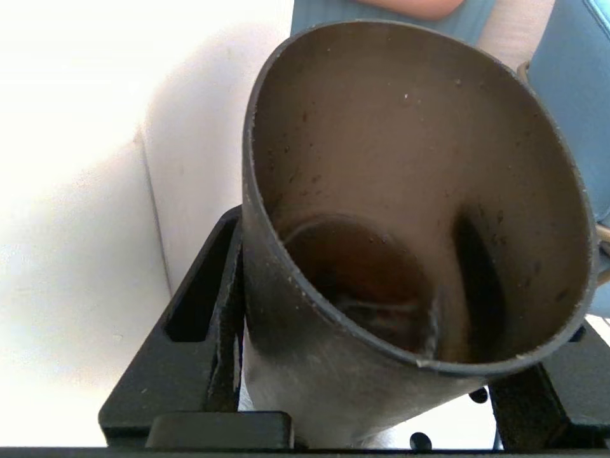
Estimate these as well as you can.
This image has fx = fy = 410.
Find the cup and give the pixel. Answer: (417, 209)
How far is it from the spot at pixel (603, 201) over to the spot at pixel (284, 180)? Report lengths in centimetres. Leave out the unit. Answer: 67.0
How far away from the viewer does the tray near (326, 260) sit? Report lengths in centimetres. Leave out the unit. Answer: tray not visible
